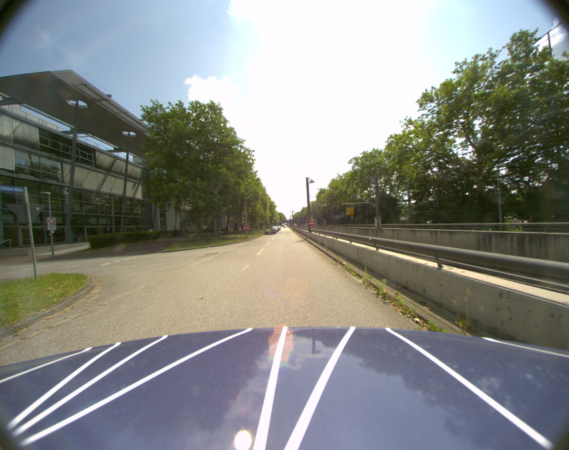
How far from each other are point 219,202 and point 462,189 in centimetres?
2943

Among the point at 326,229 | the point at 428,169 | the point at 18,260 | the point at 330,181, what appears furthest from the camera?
the point at 330,181

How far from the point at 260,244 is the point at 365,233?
15.2 meters

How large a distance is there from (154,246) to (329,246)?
19.5 m

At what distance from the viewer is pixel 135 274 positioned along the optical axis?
8333 millimetres

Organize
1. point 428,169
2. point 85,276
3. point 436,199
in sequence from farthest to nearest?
1. point 428,169
2. point 436,199
3. point 85,276

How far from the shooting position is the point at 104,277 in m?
8.42

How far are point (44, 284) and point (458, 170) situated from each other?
117ft

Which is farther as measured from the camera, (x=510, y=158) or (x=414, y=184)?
(x=414, y=184)

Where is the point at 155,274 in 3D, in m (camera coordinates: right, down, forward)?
(-5.24, 1.89, 8.03)

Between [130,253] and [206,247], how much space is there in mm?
6553

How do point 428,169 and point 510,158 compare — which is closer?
point 510,158

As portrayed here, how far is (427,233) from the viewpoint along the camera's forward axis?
14616 millimetres

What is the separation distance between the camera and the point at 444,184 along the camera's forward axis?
26.0 m

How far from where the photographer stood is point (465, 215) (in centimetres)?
2305

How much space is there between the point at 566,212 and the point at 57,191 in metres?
76.5

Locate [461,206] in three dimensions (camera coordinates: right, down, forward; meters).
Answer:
(21.53, -2.57, 24.52)

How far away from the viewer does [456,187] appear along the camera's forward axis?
959 inches

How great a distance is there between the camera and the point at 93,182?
110 ft

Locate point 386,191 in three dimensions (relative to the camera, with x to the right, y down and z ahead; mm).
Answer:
(21730, -7782, 43098)

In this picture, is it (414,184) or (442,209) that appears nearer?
(442,209)

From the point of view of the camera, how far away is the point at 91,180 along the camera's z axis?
109 feet

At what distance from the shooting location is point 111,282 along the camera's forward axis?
7.34 meters
